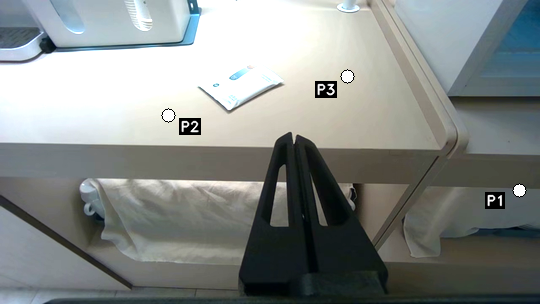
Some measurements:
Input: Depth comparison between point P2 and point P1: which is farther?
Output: point P1
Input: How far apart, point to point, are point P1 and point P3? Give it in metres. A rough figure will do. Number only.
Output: 0.53
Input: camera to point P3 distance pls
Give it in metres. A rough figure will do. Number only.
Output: 0.51
